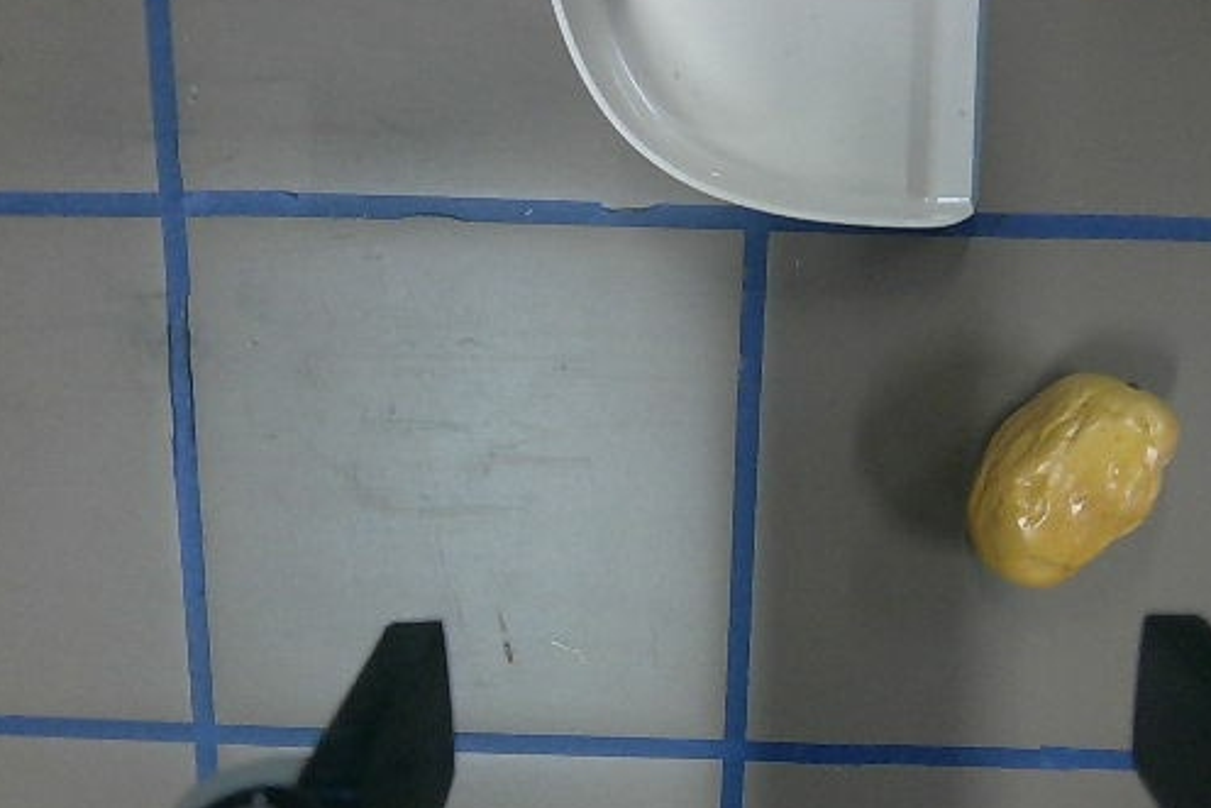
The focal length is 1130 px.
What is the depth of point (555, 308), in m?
0.47
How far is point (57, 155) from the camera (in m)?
0.47
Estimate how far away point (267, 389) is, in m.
0.47
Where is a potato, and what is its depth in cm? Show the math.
Location: (1073, 479)
Opposite edges: (973, 546), (1165, 403)
Apparent span = sqrt((1165 - 973)**2 + (546 - 403)**2) = 239 px
True span ~ 9.5 cm
Depth = focal length * true span / apparent span = 1130 * 9.5 / 239 = 44.9 cm
